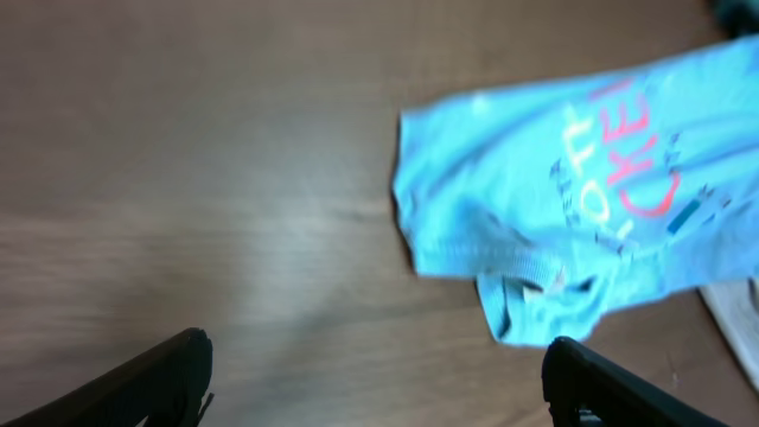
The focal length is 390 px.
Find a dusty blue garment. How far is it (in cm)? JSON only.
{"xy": [575, 184], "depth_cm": 30.9}
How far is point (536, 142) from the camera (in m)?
0.29
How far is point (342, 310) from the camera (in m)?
0.24
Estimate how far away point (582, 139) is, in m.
0.31
